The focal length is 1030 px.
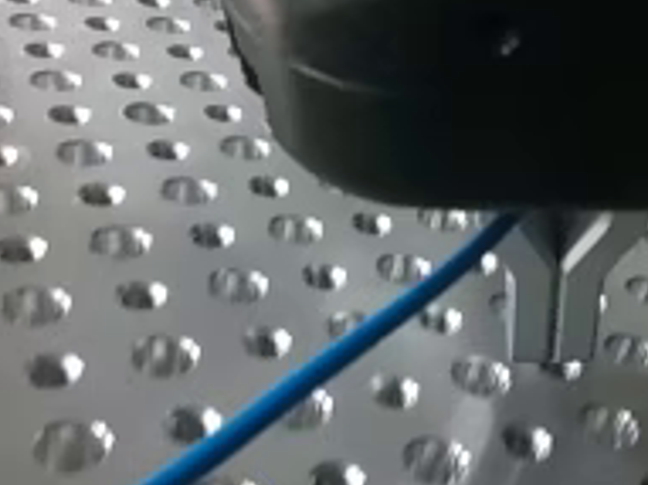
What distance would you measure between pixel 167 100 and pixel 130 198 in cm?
3.9

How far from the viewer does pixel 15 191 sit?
6.92 inches

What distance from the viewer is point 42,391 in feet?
0.447

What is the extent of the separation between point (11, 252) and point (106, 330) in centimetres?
2.5

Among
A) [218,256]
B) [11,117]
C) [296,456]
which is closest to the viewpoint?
[296,456]

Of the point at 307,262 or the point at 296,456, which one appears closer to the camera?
the point at 296,456

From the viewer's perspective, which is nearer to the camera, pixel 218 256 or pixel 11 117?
pixel 218 256

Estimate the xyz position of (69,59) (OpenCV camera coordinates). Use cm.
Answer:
(-5.0, -3.7, 22.0)

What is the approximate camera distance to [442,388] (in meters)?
0.146

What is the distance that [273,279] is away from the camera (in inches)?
6.44

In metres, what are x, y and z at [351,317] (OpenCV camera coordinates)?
(0.004, 0.011, 0.159)

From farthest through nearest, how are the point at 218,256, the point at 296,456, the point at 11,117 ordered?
1. the point at 11,117
2. the point at 218,256
3. the point at 296,456

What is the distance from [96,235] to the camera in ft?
0.554

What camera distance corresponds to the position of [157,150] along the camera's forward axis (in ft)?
0.645

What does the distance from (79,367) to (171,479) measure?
30mm

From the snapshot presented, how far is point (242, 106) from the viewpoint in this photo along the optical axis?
21.3 cm

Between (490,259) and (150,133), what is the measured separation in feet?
0.221

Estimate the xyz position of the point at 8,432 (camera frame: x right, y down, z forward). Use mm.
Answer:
(-37, 23, 130)

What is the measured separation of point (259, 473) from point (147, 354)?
2.6 cm

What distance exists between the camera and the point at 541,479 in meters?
0.133

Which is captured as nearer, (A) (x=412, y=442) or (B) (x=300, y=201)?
(A) (x=412, y=442)

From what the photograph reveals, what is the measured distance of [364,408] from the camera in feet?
0.462

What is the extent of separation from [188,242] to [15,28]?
0.276 feet
